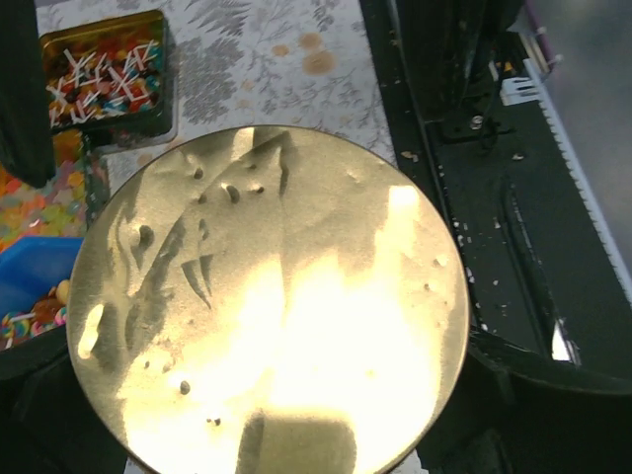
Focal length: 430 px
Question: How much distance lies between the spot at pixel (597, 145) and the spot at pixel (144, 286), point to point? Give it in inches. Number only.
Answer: 19.0

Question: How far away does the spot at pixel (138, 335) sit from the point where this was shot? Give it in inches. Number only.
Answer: 3.1

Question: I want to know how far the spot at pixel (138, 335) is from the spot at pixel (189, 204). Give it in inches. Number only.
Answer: 1.2

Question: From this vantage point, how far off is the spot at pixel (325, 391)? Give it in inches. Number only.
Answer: 3.0

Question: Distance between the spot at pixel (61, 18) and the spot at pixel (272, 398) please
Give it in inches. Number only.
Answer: 29.9

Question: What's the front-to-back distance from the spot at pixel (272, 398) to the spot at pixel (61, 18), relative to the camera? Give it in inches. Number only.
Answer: 21.4

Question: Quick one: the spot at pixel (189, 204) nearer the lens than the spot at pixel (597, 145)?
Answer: yes

